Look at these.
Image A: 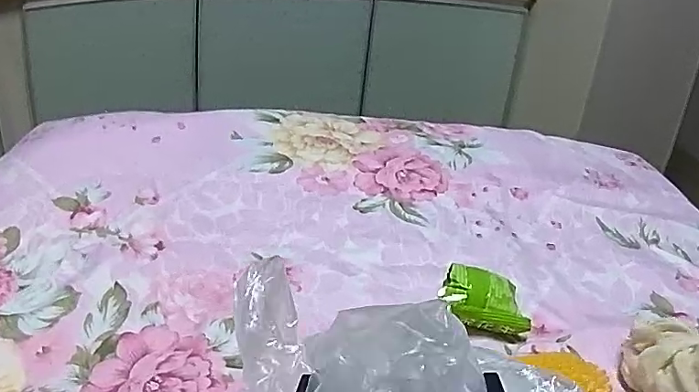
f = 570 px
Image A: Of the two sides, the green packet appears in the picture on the right.
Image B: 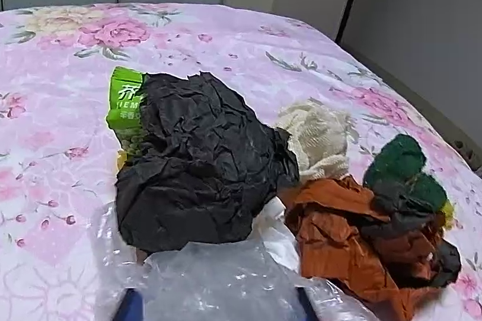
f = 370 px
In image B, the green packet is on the left.
